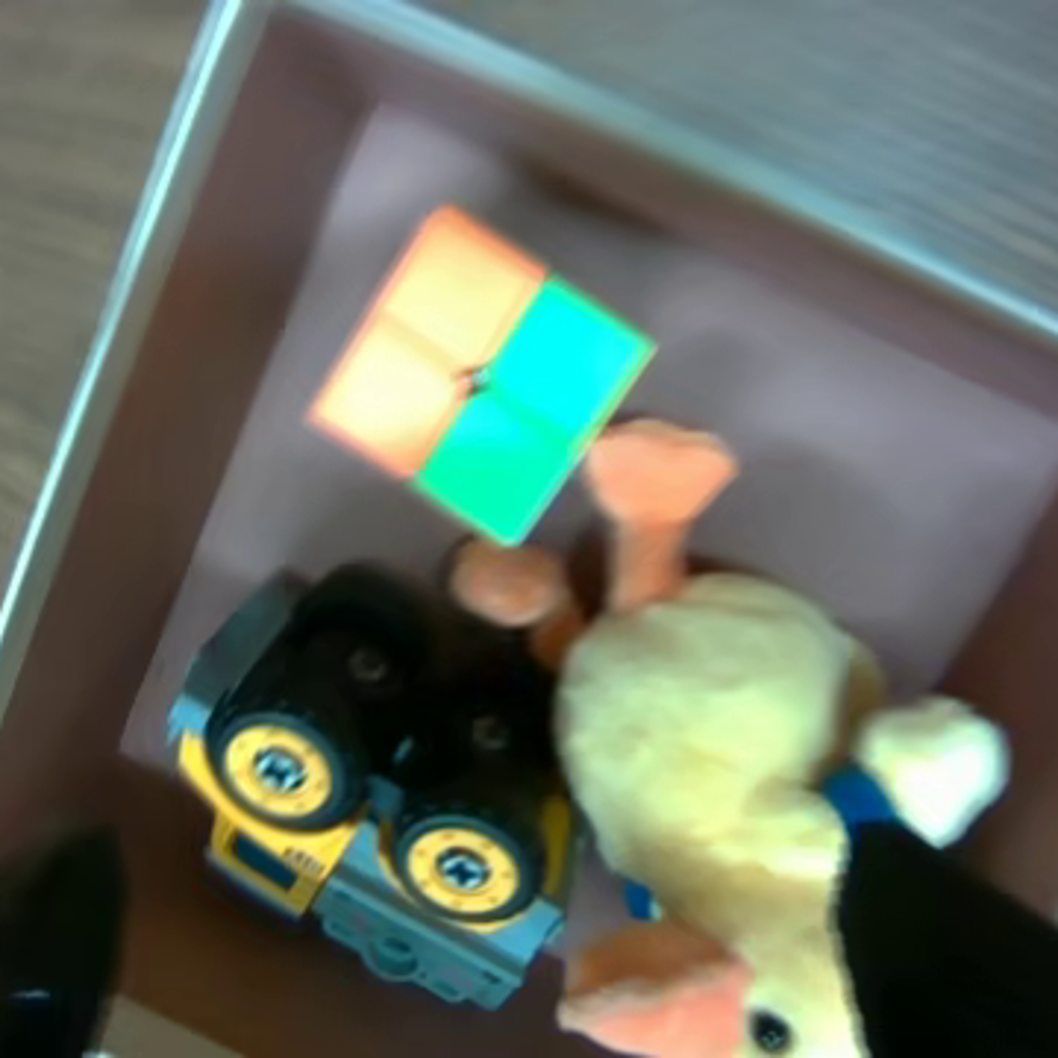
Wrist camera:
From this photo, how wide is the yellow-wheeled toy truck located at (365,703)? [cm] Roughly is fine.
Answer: Probably around 9cm.
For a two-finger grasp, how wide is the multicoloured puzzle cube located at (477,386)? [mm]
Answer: Roughly 50mm.
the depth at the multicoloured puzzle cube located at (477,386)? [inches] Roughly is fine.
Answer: Depth: 7in.
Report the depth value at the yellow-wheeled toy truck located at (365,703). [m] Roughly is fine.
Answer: Looks like 0.20m.
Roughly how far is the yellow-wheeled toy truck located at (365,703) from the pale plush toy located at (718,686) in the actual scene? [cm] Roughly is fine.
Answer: About 7cm apart.
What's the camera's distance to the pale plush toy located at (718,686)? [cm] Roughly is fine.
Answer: The camera is 19cm from the pale plush toy located at (718,686).
